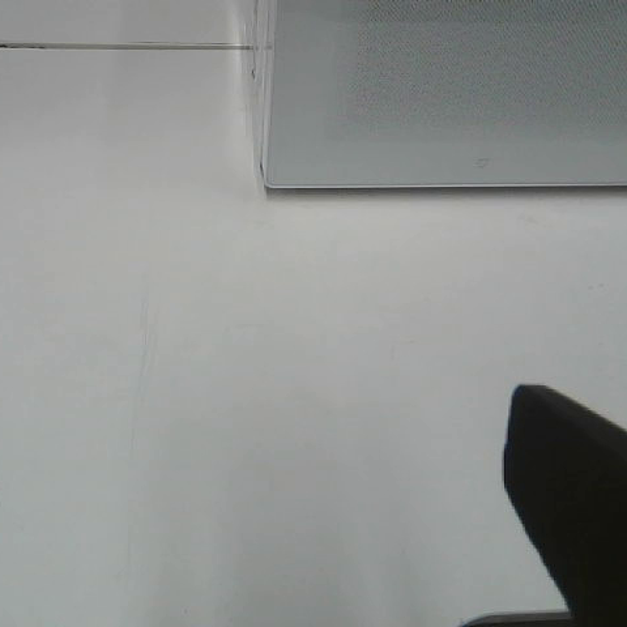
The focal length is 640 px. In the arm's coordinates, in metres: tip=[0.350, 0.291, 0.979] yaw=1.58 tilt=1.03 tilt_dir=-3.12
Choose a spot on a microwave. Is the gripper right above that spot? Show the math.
Microwave: at (463, 99)
Where the gripper would land: below the picture
Error right in the picture ≈ 0.155 m
Error up in the picture ≈ 0.350 m
Picture right, in the arm's axes = (cos(yaw), sin(yaw)) = (cos(1.58), sin(1.58)) = (-0.009, 1.000)
Picture up, in the arm's axes = (-sin(yaw), cos(yaw)) = (-1.000, -0.009)
Move = error right * picture right + error up * picture up = 0.155 * (-0.009, 1.000) + 0.350 * (-1.000, -0.009) = (-0.351, 0.152) m
Target = tip + move = (0.350, 0.291) + (-0.351, 0.152) = (-0.001, 0.443) m
Length of the move = sqrt((-0.351)^2 + 0.152^2) = 0.382 m
Lined up (within 0.02 m)? 0.382 >= 0.02, so no
